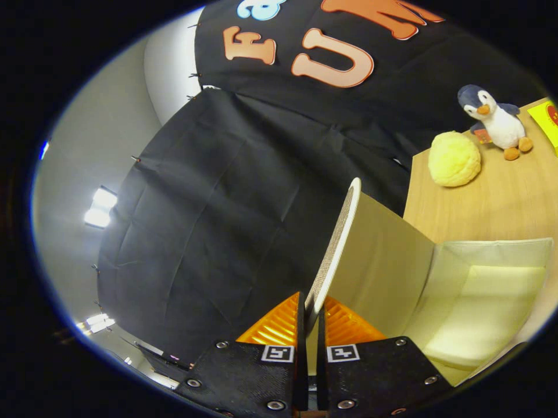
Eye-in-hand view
A string stretched from the spot at (235,243) to the yellow ball @ (454,158) would measure 883 millimetres.
Straight-line distance, the spot at (178,200) to the spot at (317,244): 736 millimetres.
distance from the spot at (206,131) to the spot at (223,153) is roughly 229 millimetres
The z-distance from the camera to the yellow ball @ (454,158) is 296 millimetres.
Between the spot at (285,105) and the spot at (432,237), the distance is 1019 millimetres.
Along the camera's viewing axis, the spot at (223,153) is 954 millimetres out.
The depth of the spot at (178,200) is 884 millimetres.
